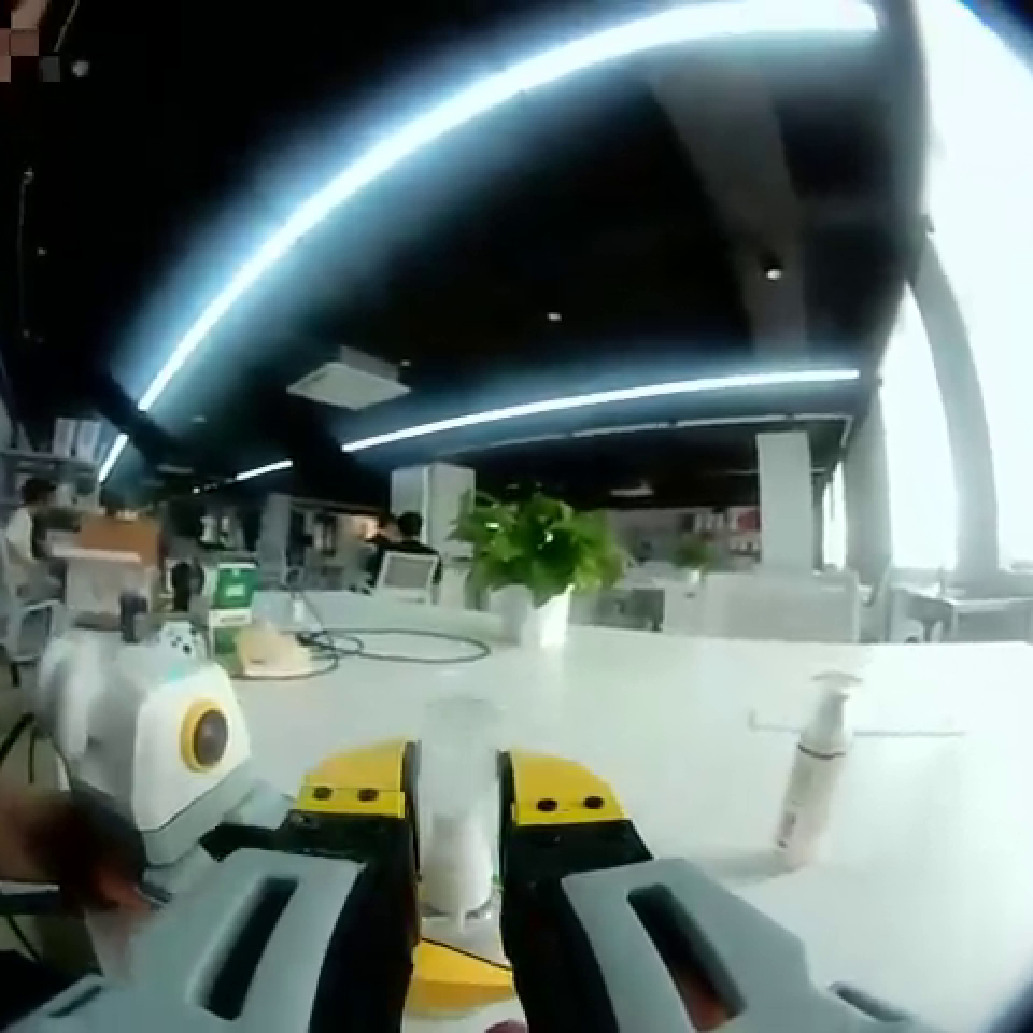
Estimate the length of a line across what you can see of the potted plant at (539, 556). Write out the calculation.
Real size: about 27.4 cm
Endpoints: (487, 589), (604, 517)
Size in the image = sqrt((604 - 487)^2 + (589 - 517)^2) = 137 px
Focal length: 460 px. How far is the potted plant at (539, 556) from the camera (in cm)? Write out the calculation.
Distance = focal length * real size / size in the image = 460 * 27.4 / 137 = 92.0 cm
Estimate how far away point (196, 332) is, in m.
2.814
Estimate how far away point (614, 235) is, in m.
2.086
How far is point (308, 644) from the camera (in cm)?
81.7
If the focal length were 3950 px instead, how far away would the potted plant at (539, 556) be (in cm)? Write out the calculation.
Distance = focal length * real size / size in the image = 3950 * 27.4 / 137 = 790.0 cm
